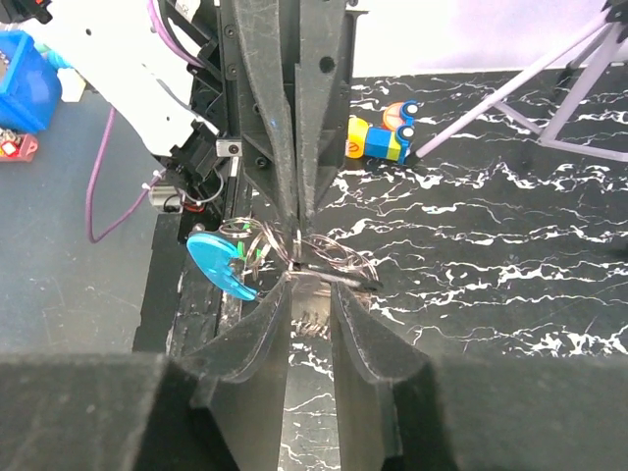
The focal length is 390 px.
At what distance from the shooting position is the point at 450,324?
53.1 centimetres

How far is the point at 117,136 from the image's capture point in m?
0.725

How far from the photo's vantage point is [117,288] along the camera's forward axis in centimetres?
59.7

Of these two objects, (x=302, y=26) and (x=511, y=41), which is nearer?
(x=302, y=26)

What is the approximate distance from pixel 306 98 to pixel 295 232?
0.203 ft

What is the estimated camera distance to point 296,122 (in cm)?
17.4

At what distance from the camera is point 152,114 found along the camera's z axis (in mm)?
468

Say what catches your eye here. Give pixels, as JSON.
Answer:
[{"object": "keyring", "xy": [339, 257]}]

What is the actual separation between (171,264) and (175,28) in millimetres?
382

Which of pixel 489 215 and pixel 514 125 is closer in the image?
pixel 489 215

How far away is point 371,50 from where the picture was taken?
733mm

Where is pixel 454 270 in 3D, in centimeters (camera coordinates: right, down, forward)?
(20.5, 4.5, 56.1)

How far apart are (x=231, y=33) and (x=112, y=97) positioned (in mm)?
328

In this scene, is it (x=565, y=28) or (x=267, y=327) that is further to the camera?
(x=565, y=28)

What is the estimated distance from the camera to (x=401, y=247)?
583 mm

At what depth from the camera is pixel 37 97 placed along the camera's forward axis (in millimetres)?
724

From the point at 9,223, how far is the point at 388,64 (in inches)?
29.50

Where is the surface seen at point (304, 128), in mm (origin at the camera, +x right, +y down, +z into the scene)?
(-4, -49, 171)
